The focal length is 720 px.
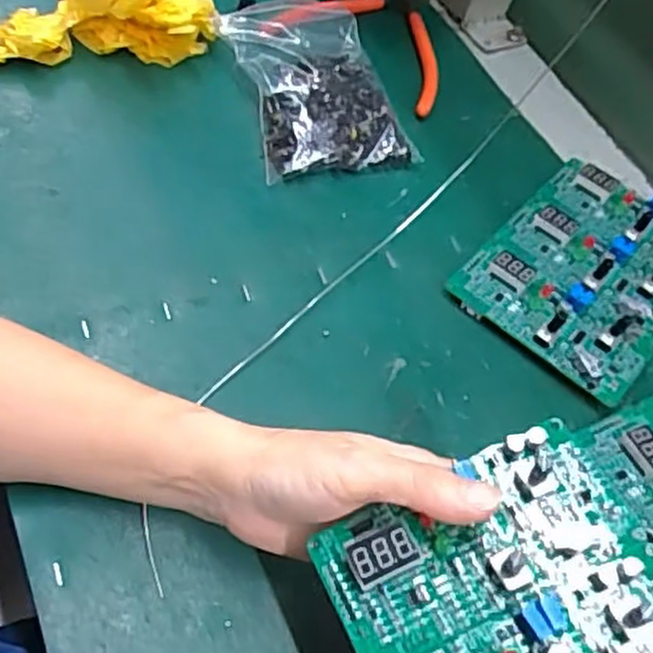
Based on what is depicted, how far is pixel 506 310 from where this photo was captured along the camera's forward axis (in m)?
0.422

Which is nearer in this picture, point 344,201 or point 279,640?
point 279,640

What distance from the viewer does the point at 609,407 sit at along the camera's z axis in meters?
0.404

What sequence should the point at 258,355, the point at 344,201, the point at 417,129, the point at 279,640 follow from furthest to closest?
1. the point at 417,129
2. the point at 344,201
3. the point at 258,355
4. the point at 279,640

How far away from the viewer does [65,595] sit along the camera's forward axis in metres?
0.305

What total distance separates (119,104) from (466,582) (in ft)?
1.200

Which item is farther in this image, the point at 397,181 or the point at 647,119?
the point at 647,119

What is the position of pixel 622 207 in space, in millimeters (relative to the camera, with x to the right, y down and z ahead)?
(178, -75, 474)

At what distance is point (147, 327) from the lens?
0.379 metres

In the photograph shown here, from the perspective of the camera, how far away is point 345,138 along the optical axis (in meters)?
0.453

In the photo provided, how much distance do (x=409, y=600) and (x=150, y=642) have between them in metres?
0.121

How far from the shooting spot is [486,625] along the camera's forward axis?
0.840 ft

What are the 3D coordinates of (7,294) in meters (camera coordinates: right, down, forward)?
(-0.176, -0.018, 0.372)

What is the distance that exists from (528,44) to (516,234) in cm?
19.6

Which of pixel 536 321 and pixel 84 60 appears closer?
pixel 536 321

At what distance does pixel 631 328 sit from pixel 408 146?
0.170 metres

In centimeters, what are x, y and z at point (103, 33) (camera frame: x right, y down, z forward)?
(-15.4, -20.3, 47.1)

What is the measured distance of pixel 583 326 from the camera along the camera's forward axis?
421 mm

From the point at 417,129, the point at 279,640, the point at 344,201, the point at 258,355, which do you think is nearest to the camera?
the point at 279,640

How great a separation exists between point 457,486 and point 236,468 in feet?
0.268

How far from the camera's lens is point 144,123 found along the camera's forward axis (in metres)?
0.461

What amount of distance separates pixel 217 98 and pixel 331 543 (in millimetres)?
324

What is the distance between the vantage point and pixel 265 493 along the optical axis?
0.271 metres
